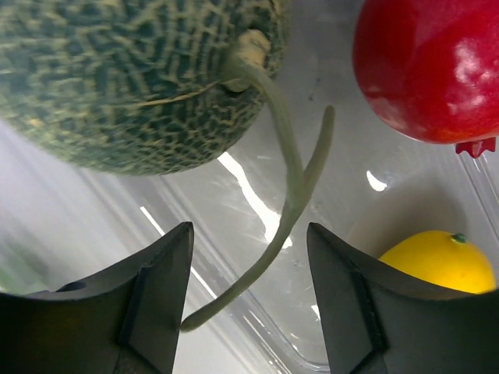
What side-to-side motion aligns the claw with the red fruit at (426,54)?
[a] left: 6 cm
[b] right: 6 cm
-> [b]
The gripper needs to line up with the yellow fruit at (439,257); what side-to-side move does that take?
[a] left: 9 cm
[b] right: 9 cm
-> [b]
